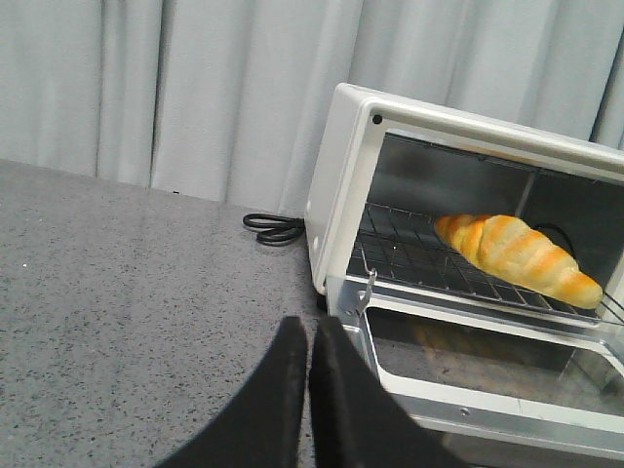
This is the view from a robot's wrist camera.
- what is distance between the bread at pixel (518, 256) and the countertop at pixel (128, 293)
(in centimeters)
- 33.7 centimeters
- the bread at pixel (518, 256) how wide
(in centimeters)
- 5.5 centimeters
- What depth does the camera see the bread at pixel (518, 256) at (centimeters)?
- 41.9 centimeters
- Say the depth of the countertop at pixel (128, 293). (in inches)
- 16.2 inches
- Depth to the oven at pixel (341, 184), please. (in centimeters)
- 40.3 centimeters
